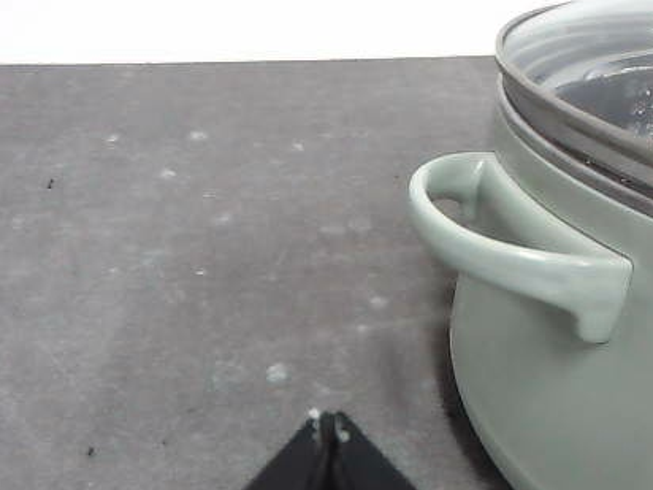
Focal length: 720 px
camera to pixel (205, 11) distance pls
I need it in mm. 714 millimetres
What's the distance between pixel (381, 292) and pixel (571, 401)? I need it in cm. 18.5 centimetres
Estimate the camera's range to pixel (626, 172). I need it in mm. 171 millimetres
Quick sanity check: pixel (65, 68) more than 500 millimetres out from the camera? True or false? true
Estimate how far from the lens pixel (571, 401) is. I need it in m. 0.201 metres
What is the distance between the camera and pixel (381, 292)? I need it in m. 0.380 metres
